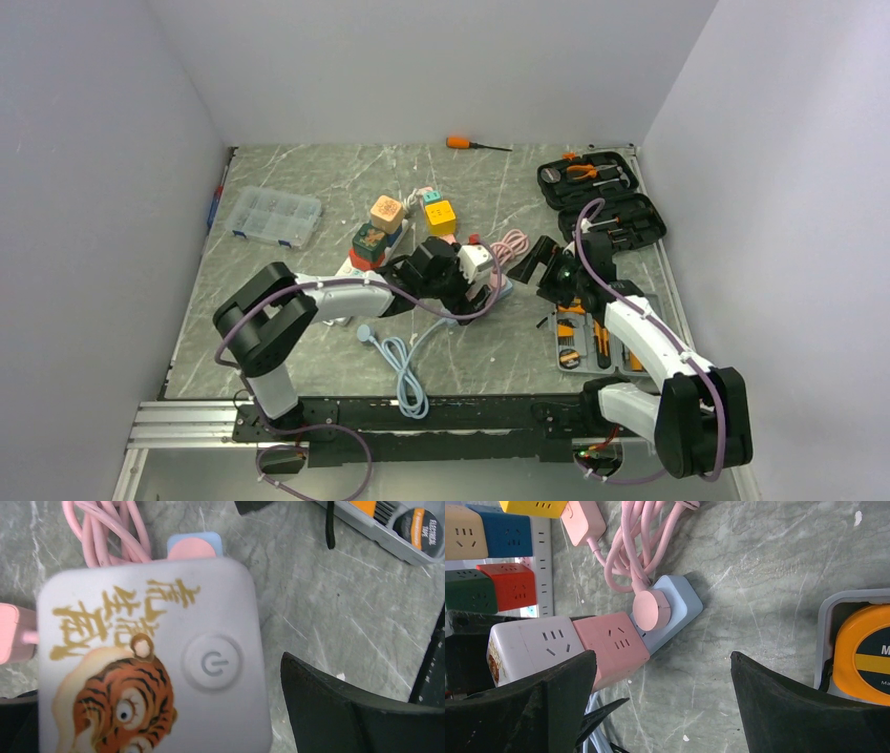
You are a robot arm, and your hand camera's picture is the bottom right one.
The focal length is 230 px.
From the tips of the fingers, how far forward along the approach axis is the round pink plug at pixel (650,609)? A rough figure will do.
Approx. 5 centimetres.
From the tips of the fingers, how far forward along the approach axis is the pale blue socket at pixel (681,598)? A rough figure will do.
Approx. 6 centimetres.
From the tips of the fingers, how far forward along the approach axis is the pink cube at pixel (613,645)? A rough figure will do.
Approx. 4 centimetres.
